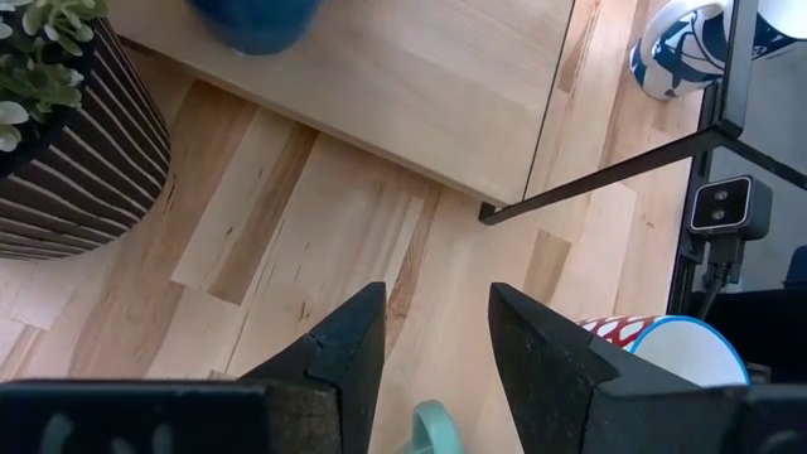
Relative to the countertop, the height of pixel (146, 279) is 0 cm.
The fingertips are 17 cm off the countertop.
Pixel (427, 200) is 0 cm above the countertop.
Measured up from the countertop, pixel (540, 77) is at 5 cm.
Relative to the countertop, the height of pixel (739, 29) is 18 cm.
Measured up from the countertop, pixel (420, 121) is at 5 cm.
